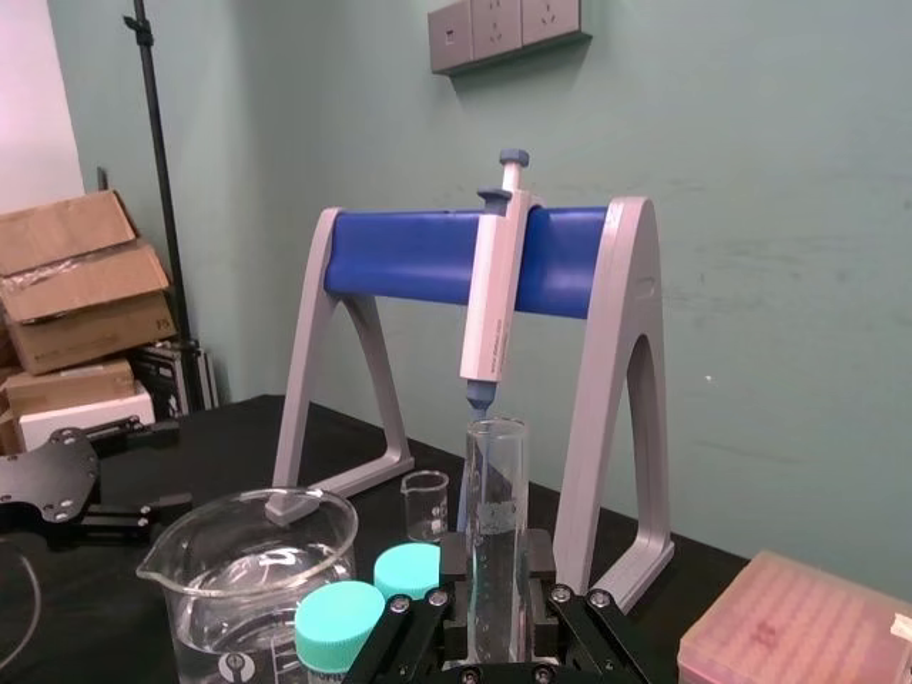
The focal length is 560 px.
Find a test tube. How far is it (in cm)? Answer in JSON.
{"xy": [499, 459], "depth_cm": 15.0}
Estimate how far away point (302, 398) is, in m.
0.491
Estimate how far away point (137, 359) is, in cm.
177.0
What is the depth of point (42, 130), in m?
2.214
